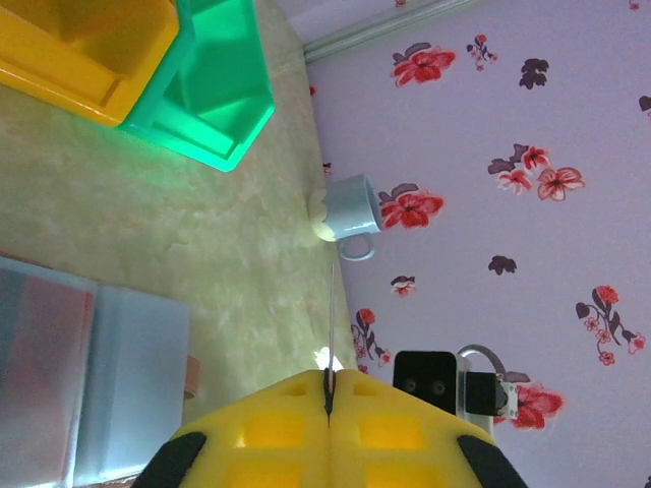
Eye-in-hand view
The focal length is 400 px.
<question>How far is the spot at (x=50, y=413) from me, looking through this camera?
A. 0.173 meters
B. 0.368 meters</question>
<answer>A</answer>
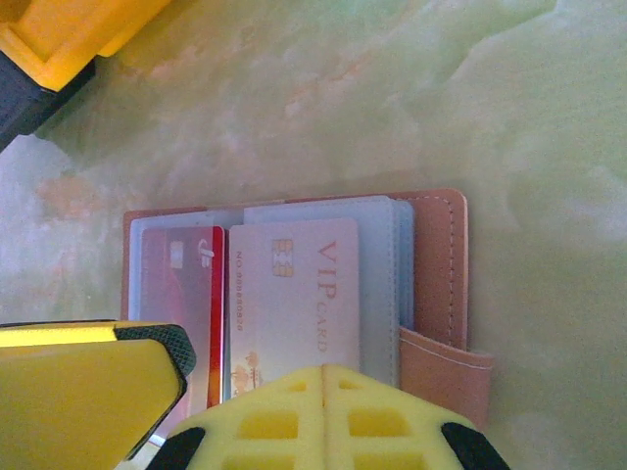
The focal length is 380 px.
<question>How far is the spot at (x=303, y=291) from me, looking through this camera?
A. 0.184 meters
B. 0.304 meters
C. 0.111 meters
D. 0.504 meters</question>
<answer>C</answer>
